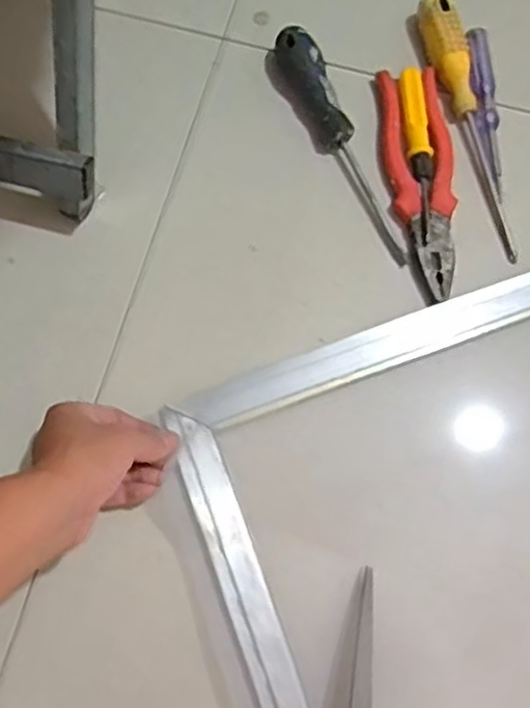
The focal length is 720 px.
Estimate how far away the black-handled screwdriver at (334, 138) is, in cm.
55.2
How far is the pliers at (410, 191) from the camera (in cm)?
55.0
